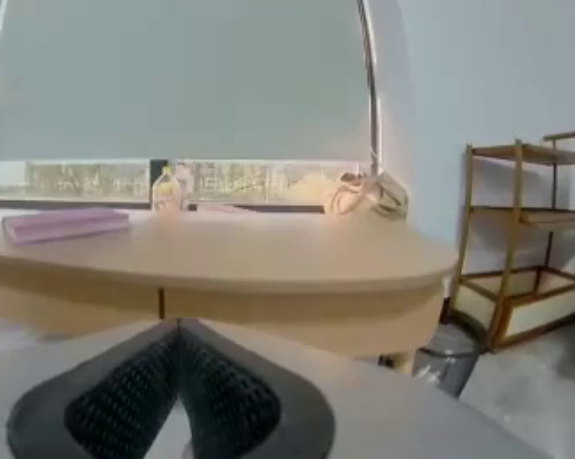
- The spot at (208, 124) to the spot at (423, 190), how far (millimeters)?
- 842 mm
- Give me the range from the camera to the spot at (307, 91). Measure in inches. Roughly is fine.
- 41 in
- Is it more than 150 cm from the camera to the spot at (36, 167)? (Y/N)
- N
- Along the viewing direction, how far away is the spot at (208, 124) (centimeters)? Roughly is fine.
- 94 cm
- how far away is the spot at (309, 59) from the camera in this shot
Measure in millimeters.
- 1008 mm
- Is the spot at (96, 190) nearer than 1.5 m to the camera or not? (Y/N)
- Y
